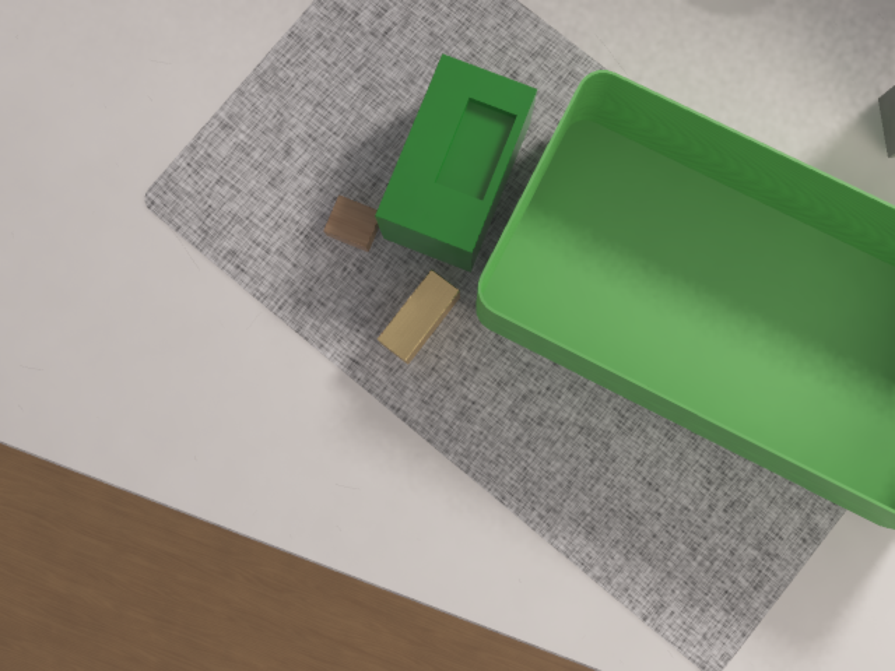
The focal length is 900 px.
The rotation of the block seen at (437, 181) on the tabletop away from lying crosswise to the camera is 68°.
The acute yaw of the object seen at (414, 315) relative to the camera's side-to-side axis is 53°.
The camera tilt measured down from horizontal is 83°.
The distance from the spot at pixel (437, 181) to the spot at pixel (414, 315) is 10.4 cm.
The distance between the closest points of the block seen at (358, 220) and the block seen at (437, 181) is 0.7 cm.
